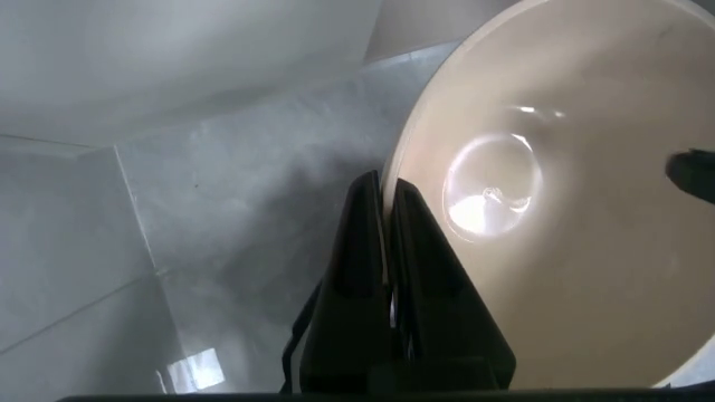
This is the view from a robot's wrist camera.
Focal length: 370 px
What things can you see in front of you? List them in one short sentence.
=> I can see a shiny beige bowl, my black gripper fingers, a grey tiled surface and a dark object at the right edge.
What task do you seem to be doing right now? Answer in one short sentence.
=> I seem to be gripping a bowl by its rim, to pick it up or move it.
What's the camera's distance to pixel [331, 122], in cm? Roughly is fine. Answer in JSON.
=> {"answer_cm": 64}
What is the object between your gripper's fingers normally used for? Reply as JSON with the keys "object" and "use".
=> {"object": "bowl", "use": "holding or serving food"}
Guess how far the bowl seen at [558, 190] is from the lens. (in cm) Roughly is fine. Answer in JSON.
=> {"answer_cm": 16}
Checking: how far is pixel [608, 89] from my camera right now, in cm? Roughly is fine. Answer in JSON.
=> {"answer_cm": 13}
